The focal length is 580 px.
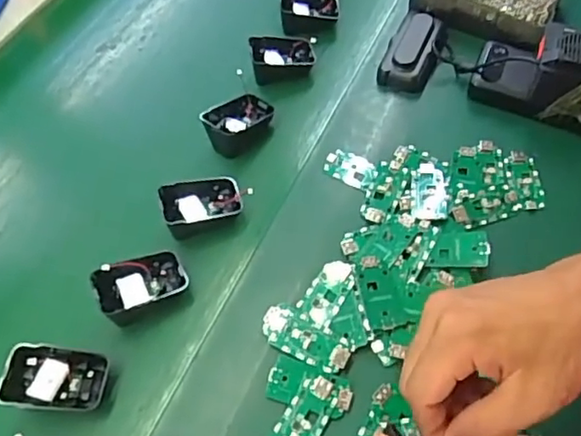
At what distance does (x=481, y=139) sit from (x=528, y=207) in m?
0.08

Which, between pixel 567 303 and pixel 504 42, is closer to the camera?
pixel 567 303

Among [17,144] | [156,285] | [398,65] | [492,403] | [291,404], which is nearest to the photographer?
[492,403]

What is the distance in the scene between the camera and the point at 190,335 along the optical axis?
498 millimetres

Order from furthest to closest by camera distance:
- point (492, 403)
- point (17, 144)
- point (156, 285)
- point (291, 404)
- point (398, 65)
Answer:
point (17, 144)
point (398, 65)
point (156, 285)
point (291, 404)
point (492, 403)

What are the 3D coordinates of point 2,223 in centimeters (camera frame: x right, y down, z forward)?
(-32.0, 0.3, 69.6)

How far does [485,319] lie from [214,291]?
0.28 metres

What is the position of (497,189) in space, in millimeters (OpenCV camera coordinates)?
(194, -26, 529)

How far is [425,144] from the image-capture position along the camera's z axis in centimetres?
56.3

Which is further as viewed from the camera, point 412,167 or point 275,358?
point 412,167

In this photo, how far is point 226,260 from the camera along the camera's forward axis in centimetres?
52.7

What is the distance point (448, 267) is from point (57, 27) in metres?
0.61

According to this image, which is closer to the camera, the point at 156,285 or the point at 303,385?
the point at 303,385

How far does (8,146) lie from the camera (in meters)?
0.72

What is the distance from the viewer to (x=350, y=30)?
2.153 ft

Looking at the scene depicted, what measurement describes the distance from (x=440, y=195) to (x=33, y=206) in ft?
1.57

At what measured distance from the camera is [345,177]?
550 millimetres

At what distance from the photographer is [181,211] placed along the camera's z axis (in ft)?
1.77

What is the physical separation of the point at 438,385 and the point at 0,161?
602 mm

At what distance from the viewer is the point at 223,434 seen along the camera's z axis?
0.44 metres

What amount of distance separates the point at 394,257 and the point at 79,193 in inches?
17.45

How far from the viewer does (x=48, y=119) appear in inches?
30.44

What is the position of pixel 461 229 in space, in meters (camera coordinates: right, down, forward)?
(0.152, 0.010, 0.507)
